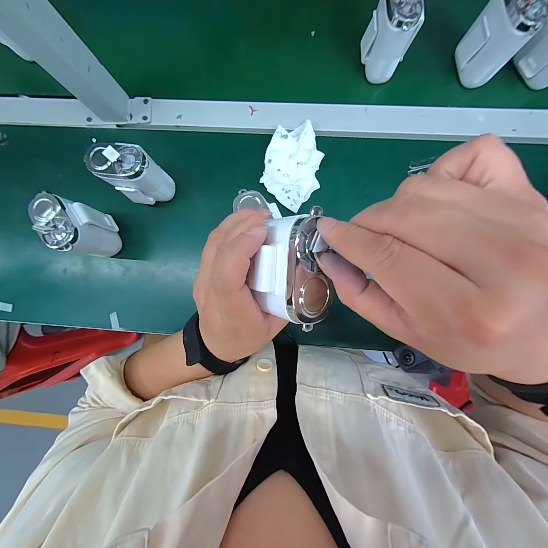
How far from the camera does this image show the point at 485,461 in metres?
0.167

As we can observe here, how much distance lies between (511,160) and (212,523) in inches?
9.20

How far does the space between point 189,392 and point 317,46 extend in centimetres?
48.3

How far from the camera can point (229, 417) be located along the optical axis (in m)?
0.183

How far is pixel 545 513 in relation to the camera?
0.475 feet

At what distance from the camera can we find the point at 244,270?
13.6 cm

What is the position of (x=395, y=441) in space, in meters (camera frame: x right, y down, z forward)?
(0.089, 0.122, 0.171)

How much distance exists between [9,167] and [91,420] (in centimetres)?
40.3

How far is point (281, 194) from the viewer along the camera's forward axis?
1.056 ft

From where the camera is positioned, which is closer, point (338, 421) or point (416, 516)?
point (416, 516)

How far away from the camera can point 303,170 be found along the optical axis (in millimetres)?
317

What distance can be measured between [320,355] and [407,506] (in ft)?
0.394

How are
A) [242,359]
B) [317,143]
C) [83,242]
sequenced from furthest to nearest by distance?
[317,143] → [83,242] → [242,359]

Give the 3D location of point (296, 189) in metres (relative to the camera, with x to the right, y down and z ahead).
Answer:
(0.030, -0.116, 0.324)

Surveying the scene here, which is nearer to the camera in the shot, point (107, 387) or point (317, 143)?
point (107, 387)

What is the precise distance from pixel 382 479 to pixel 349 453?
0.90 inches

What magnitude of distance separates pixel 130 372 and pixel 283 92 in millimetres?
467

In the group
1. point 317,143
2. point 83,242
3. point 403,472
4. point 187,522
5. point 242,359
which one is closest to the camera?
point 187,522

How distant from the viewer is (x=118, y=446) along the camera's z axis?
0.601 feet

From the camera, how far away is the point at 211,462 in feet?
0.528

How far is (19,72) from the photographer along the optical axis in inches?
15.63

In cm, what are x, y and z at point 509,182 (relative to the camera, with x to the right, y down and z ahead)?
(10.1, -3.9, 10.1)

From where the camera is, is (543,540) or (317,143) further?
(317,143)
